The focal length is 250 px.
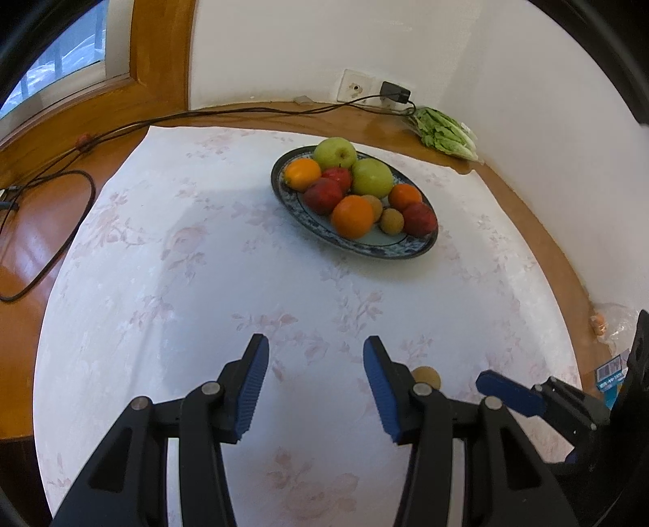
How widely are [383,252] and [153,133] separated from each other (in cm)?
35.1

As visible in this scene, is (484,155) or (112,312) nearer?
(112,312)

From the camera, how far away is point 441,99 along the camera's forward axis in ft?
1.952

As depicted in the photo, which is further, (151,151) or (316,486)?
(151,151)

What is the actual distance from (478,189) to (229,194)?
43.2 centimetres

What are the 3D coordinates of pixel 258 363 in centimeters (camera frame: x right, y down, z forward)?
(-2.5, 3.7, 10.2)

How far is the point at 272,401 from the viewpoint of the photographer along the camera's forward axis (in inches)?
5.12

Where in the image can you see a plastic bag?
(618, 324)

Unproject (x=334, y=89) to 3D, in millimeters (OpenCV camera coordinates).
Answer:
(41, -427, 449)

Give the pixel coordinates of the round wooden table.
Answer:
[37, 259]

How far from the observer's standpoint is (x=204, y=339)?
139 millimetres

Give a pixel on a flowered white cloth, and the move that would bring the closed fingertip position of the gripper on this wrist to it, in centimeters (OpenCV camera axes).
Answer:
(203, 263), offset (-8.1, -4.5, 3.7)

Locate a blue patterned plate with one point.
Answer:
(366, 249)

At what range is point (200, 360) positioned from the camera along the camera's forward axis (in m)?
0.132

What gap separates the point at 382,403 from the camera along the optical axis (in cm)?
8.4

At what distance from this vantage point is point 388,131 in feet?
1.441

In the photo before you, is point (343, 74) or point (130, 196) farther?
point (343, 74)

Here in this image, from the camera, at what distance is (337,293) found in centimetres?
18.2

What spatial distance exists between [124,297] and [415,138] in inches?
22.99

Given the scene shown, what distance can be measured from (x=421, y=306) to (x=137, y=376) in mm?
215

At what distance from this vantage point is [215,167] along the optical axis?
0.234 m
